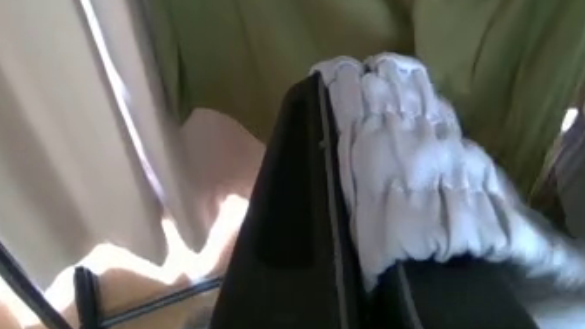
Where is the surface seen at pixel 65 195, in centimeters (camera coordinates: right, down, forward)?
(-36.1, 4.7, 91.6)

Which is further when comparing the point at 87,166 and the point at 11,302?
the point at 11,302

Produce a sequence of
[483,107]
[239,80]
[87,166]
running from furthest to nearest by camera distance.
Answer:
[87,166] → [239,80] → [483,107]

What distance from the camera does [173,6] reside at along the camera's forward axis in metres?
0.621

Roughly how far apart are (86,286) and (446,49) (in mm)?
881

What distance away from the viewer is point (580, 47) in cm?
32.4

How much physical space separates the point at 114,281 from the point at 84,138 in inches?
15.19

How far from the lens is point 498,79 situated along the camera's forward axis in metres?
0.365

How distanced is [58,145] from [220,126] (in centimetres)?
23.2

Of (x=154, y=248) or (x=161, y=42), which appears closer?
(x=161, y=42)

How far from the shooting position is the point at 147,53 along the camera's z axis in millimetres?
668

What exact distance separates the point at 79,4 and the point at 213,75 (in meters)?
0.171

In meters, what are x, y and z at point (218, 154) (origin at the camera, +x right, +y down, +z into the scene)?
(-0.122, -0.020, 0.941)

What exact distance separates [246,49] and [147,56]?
0.141 meters

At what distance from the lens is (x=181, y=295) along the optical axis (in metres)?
1.059

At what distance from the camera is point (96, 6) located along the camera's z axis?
60.0cm

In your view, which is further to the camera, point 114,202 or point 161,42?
point 114,202

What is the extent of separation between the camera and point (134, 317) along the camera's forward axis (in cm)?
104.0

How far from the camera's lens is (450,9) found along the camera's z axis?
1.158ft

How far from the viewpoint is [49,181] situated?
34.32 inches

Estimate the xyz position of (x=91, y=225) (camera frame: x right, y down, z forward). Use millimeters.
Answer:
(-344, 101, 992)

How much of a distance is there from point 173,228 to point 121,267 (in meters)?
0.146

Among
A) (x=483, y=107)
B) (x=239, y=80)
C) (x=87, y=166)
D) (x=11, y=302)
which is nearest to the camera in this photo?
(x=483, y=107)
